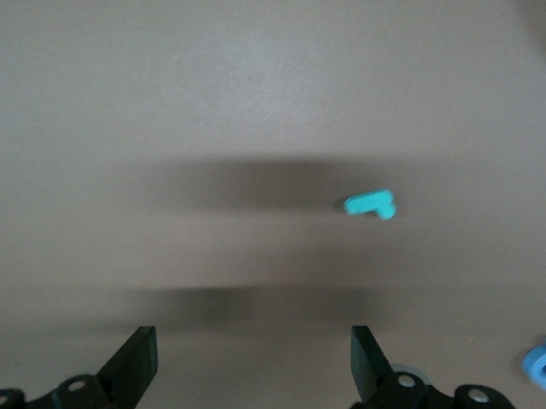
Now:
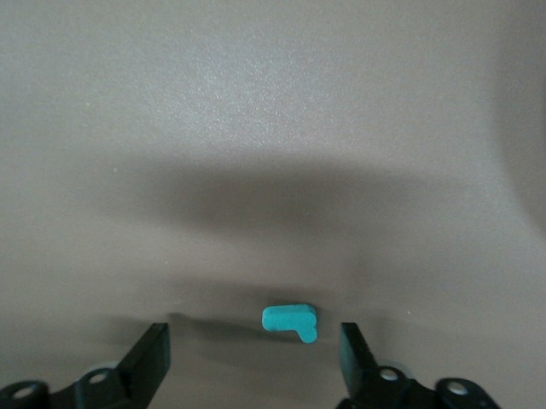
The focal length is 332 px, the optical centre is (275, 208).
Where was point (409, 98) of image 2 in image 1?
out of view
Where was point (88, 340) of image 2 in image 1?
[207, 255]
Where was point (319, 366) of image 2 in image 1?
[399, 242]
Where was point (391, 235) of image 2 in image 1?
[440, 113]
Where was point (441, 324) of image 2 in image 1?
[498, 184]
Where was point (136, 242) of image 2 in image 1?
[231, 164]
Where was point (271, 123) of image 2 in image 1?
[323, 38]
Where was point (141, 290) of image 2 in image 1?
[242, 204]
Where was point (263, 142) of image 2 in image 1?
[319, 56]
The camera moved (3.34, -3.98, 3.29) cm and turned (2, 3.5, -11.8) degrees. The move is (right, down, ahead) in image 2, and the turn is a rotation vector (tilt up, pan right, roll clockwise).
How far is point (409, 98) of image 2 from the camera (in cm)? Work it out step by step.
Same point in image 1: out of view, so can't triangulate
Depth by eye ≈ 14.3 cm
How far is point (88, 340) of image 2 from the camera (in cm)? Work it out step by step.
Same point in image 1: (207, 255)
Lens distortion: small
Corrected for the turn = (207, 255) rotated by (-2, -3.5, 11.8) degrees = (176, 250)
Shift in y = 250 - 340 = -90 px
Pixels from centre = 250 - 208 = 42 px
Depth = (focal length * move down - pixels from centre * move ahead) / shift = (332 * (-3.98) - 42 * 3.29) / (-90) = (-1321.36 - 138.18) / (-90) = -1459.54 / (-90) = 16.2 cm
